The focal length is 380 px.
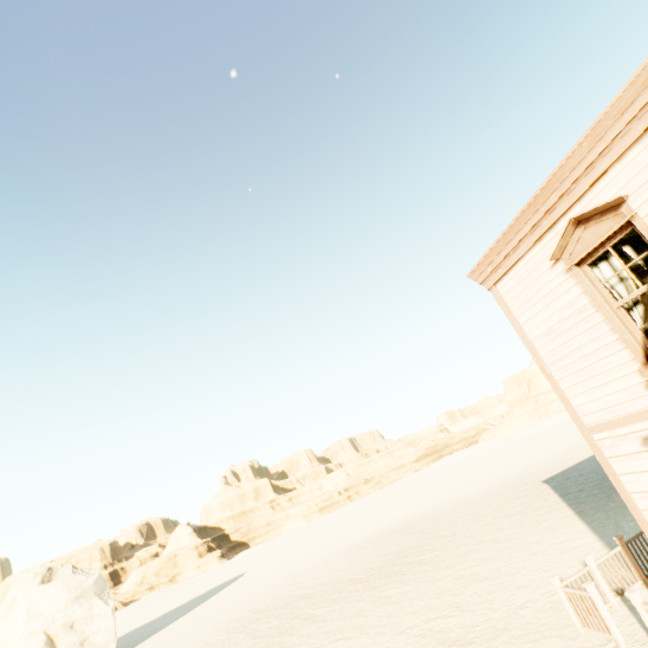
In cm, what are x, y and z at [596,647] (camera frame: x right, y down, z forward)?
(518, 612, 720)

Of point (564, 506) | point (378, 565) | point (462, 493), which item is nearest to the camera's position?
point (564, 506)

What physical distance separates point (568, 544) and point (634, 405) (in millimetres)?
9963

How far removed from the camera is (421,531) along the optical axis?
80.5 ft

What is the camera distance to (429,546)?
781 inches

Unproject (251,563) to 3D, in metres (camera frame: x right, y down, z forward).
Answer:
(-9.55, 31.66, 51.32)

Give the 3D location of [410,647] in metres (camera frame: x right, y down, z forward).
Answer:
(2.35, 8.66, 10.33)

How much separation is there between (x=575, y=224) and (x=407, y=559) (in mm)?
19175

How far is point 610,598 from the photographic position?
8.11 meters

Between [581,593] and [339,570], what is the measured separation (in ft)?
63.0

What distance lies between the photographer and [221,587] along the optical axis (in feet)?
132

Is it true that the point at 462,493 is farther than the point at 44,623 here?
Yes

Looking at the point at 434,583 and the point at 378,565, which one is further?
the point at 378,565

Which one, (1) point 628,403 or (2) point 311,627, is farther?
(2) point 311,627

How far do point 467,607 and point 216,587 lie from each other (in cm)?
3980

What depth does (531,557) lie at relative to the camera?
12.7m

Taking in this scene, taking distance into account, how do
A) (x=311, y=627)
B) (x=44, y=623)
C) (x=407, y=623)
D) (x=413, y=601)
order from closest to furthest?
1. (x=407, y=623)
2. (x=413, y=601)
3. (x=311, y=627)
4. (x=44, y=623)

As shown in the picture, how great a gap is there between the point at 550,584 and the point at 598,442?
22.5ft

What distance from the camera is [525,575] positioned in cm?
1160

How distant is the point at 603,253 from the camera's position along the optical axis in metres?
5.44

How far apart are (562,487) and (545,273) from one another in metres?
19.1

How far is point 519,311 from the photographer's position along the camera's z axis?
274 inches

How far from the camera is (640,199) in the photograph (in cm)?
461
